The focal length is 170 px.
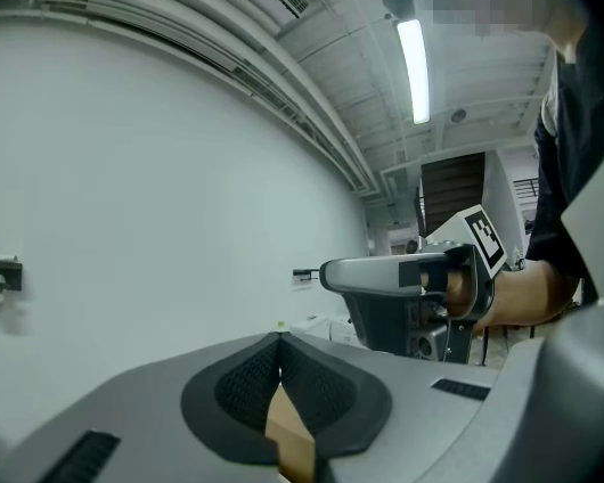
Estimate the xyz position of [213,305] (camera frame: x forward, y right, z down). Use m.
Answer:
(0.769, -0.441, 0.329)

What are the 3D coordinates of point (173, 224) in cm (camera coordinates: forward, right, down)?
(66.3, -58.4, -8.2)

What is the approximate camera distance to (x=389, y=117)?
1.863m

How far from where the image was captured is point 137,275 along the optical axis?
0.498 metres

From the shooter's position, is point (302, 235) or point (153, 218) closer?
point (153, 218)

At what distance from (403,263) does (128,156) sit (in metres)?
0.990

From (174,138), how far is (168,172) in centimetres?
21.9

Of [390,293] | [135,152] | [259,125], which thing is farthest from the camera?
[259,125]

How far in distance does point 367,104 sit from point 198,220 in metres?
2.157

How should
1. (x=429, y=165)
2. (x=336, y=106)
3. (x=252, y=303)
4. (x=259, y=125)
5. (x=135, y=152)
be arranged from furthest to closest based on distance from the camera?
(x=429, y=165) → (x=336, y=106) → (x=259, y=125) → (x=252, y=303) → (x=135, y=152)

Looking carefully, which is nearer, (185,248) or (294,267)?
(185,248)

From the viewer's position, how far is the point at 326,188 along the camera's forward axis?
7.241ft

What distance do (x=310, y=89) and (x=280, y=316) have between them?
180.7cm

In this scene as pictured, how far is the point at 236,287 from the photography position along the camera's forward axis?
2.977 ft

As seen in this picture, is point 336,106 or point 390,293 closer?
point 390,293

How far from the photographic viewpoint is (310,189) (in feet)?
6.027

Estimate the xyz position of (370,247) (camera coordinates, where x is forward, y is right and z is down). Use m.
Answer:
(3.921, 1.591, 0.137)

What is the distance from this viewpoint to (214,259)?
821mm

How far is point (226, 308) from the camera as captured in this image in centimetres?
82.8

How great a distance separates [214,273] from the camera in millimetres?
808

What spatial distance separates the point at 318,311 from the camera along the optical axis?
64.14 inches

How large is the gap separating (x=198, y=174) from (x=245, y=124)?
0.661 m

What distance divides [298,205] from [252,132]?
732mm
